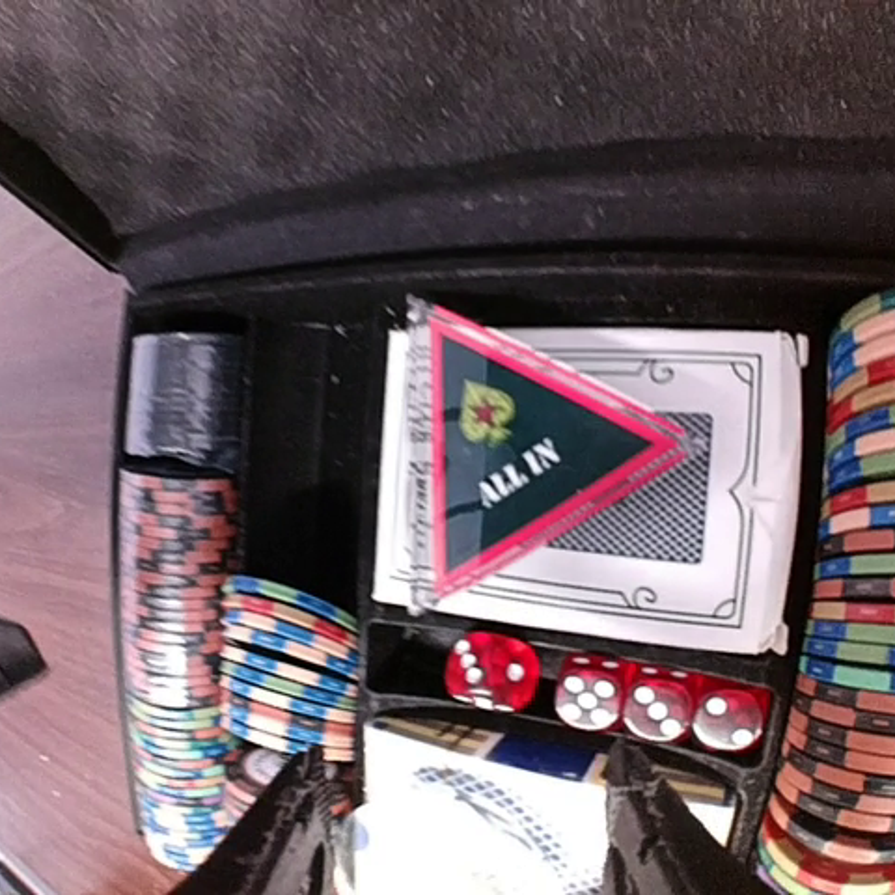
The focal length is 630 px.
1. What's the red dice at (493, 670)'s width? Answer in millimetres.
22 mm
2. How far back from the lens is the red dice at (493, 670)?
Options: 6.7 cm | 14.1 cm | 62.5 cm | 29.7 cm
14.1 cm
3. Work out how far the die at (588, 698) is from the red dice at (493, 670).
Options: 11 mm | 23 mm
23 mm
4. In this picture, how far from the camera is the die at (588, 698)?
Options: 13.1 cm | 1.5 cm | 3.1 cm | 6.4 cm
13.1 cm
